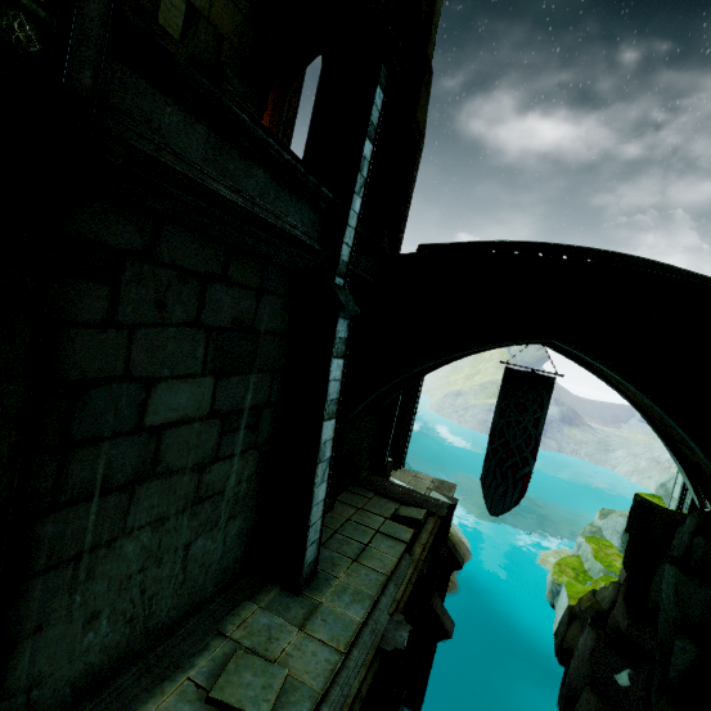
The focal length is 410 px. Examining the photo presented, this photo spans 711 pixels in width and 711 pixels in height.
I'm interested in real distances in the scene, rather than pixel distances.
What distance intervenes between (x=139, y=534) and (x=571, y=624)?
16626mm

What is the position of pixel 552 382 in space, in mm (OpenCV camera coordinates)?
(6336, 859, 13376)

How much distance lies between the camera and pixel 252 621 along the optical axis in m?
6.50

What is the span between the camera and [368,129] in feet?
23.3

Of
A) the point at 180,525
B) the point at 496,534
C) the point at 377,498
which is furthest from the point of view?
the point at 496,534

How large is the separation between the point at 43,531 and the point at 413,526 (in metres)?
9.23

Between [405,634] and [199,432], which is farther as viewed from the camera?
[405,634]

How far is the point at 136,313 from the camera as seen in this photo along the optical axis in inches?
160

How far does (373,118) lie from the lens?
7247 millimetres

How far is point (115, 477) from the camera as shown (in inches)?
169

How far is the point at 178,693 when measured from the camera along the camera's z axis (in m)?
5.13

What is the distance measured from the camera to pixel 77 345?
11.8 ft

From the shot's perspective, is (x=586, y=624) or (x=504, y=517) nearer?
(x=586, y=624)

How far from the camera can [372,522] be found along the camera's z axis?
10.7 m

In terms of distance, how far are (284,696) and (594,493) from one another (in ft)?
177

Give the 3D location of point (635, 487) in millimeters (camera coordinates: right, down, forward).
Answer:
(31888, 15033, 47588)

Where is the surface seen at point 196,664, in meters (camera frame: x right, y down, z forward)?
(-2.15, 4.16, 5.59)

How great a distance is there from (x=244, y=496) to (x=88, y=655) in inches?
107

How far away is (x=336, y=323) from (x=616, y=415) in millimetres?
87217

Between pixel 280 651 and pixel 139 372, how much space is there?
4660 millimetres

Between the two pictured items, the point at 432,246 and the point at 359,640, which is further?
the point at 432,246

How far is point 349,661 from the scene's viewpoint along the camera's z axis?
19.8ft

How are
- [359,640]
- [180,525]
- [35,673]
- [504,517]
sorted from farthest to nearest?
1. [504,517]
2. [359,640]
3. [180,525]
4. [35,673]
